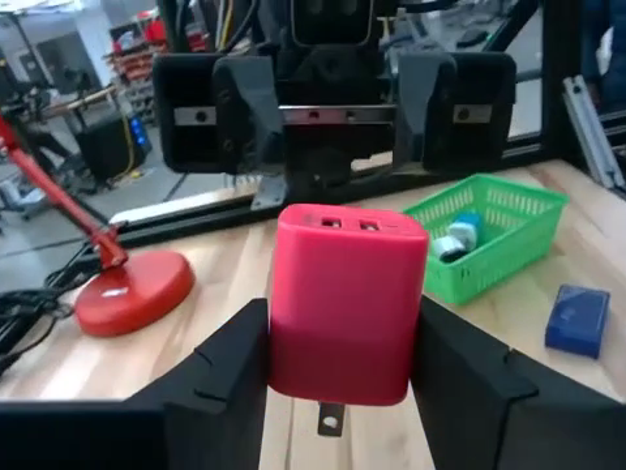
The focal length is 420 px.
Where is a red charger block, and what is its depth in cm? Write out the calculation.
Position in the image: (348, 259)
Endpoints: (336, 402), (355, 207)
Apparent size = sqrt((355 - 336)**2 + (402 - 207)**2) = 196 px
True size ~ 4.4 cm
Depth = focal length * true size / apparent size = 420 * 4.4 / 196 = 9.4 cm
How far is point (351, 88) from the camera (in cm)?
21.9
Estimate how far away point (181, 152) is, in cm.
22.1
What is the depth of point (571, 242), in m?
0.42
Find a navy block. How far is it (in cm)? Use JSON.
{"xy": [581, 306], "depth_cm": 32.1}
